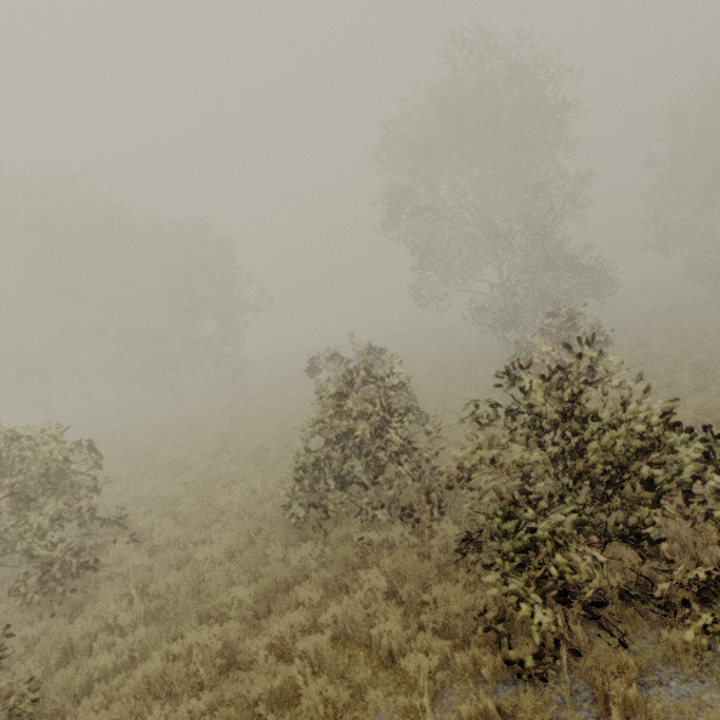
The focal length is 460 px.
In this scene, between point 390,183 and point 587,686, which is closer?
point 587,686

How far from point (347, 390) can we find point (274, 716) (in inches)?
203

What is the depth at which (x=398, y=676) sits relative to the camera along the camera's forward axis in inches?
241

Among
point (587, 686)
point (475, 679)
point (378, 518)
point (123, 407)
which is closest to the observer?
point (587, 686)

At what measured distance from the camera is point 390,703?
5660 mm

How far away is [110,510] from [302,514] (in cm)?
655

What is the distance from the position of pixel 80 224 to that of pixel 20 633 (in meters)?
28.7

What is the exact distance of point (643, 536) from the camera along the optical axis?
528 cm

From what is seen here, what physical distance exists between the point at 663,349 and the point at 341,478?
18.1 meters

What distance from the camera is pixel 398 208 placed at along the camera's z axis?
80.7 feet

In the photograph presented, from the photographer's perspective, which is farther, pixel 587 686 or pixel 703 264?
pixel 703 264

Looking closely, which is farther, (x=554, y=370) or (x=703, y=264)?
(x=703, y=264)

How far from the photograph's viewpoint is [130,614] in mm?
7933

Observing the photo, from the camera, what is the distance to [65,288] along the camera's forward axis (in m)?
28.8

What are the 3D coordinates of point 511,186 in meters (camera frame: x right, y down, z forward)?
(10.00, -11.46, 29.52)

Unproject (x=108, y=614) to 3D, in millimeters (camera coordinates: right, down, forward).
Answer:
(-4310, 4334, 8121)

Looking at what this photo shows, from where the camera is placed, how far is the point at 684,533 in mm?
7133

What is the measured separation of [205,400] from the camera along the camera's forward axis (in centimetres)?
2815

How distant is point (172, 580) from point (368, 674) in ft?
13.7

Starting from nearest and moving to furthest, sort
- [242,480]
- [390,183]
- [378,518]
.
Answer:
[378,518] < [242,480] < [390,183]

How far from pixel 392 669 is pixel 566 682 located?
213cm

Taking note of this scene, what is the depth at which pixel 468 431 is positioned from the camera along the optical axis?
615 cm
